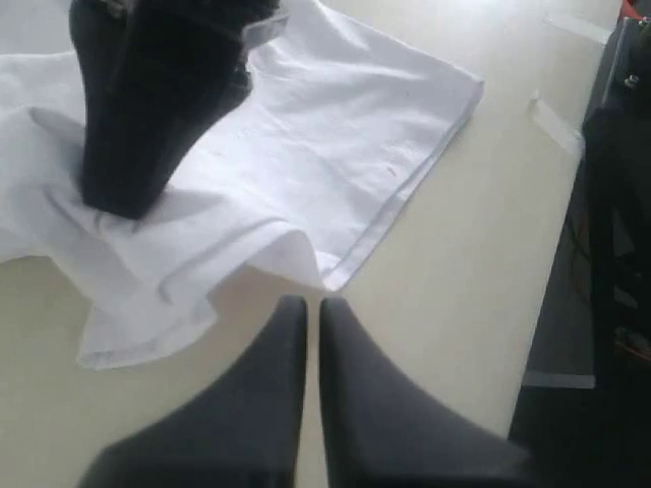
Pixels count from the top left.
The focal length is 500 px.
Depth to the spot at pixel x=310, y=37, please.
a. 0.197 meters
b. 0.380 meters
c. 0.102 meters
b
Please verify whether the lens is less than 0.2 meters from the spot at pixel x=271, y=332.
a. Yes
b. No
a
